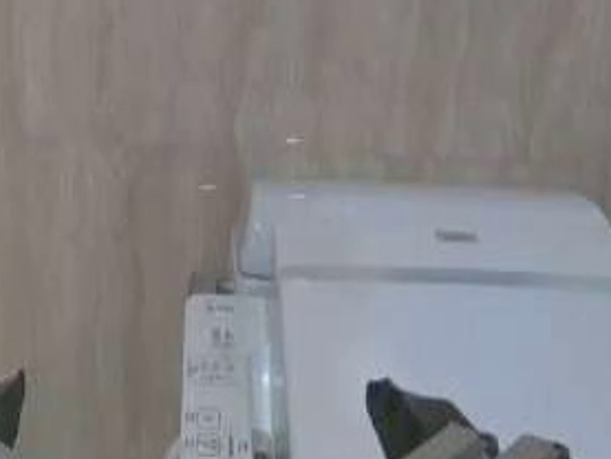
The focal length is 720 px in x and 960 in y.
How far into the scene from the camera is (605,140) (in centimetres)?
101.2

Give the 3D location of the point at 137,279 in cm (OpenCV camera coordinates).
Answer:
(-23.3, 5.1, 97.0)

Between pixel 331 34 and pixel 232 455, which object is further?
pixel 331 34

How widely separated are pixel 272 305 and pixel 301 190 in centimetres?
15.3

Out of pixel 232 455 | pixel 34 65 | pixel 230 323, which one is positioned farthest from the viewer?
pixel 34 65

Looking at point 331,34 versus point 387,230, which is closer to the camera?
point 387,230

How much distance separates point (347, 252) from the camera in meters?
0.750

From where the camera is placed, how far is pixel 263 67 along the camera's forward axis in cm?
94.8

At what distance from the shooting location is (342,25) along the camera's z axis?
953mm

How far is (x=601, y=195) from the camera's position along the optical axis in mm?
1030

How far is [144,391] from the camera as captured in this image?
1.011 metres

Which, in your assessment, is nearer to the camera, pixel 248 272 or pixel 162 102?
pixel 248 272

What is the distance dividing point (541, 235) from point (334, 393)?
31.1 cm

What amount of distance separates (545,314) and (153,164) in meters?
0.497

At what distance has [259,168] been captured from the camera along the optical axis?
38.31 inches

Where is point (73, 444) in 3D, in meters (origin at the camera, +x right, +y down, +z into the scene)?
(-0.334, 0.232, 1.001)

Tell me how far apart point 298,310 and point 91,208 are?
15.63 inches

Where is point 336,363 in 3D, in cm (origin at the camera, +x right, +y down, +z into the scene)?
(2.3, 8.7, 65.2)

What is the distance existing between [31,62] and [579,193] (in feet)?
2.416

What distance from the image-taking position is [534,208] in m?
0.876

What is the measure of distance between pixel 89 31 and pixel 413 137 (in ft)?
1.456

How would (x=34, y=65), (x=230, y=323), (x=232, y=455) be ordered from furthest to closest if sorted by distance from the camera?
(x=34, y=65) → (x=230, y=323) → (x=232, y=455)

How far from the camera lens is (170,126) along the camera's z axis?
0.941 meters
